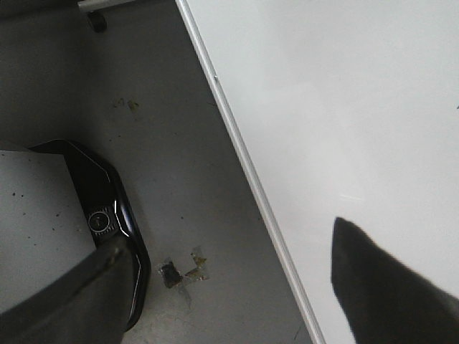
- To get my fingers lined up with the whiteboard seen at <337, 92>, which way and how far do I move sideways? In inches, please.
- Should be 3.9 in right.
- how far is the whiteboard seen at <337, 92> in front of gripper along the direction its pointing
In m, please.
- 0.236 m along the approach axis.
